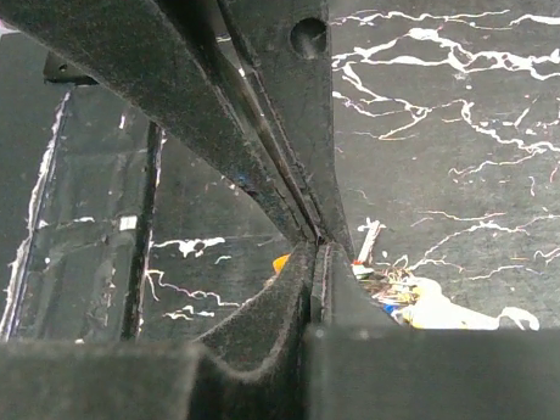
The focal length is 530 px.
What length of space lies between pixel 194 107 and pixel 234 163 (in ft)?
0.06

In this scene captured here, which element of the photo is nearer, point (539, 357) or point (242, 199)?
point (539, 357)

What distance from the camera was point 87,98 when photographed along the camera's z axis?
0.39m

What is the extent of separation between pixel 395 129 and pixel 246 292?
0.14 metres

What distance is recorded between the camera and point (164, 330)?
0.30m

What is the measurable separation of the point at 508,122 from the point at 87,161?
0.28 meters

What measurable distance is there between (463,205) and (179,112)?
0.23 m

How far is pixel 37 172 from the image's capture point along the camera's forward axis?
0.36 metres

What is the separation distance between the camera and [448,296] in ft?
0.93

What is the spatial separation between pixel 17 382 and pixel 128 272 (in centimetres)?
29.5

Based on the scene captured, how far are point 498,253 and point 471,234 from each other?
0.73 inches

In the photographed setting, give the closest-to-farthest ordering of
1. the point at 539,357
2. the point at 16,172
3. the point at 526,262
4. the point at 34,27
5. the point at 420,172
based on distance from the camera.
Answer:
1. the point at 539,357
2. the point at 34,27
3. the point at 526,262
4. the point at 420,172
5. the point at 16,172

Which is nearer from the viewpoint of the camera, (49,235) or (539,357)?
(539,357)

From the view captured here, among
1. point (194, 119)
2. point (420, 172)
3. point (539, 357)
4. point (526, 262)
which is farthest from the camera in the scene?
point (420, 172)

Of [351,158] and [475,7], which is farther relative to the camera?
[475,7]

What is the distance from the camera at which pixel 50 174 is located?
0.36 meters

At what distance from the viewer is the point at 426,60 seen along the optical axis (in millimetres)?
361

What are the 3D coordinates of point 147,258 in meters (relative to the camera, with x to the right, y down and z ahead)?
(-0.076, 0.028, 0.321)

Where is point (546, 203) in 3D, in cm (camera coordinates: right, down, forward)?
(15.9, -0.3, 29.8)

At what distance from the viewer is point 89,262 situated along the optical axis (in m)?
0.33

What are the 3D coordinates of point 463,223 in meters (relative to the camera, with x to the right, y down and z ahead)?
(0.108, 0.008, 0.301)

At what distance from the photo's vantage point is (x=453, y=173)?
1.038ft

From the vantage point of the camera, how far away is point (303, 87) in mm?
112
